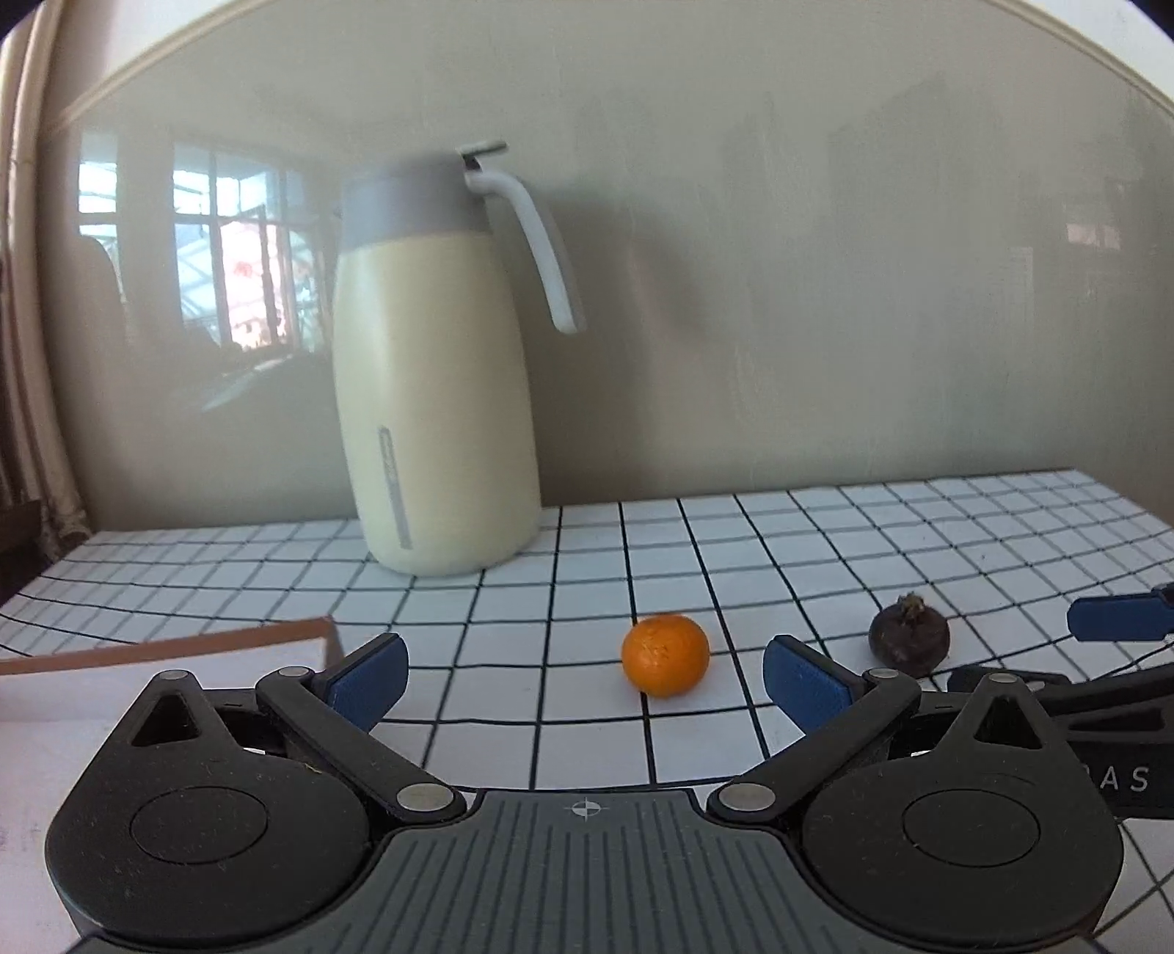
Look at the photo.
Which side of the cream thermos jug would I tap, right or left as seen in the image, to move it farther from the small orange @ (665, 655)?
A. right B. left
A
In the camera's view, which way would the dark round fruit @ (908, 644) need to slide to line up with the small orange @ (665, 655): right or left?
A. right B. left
B
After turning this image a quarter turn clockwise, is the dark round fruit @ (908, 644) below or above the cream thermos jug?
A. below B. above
A
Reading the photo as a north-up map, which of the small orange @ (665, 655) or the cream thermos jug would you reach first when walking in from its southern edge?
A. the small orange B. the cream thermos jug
A
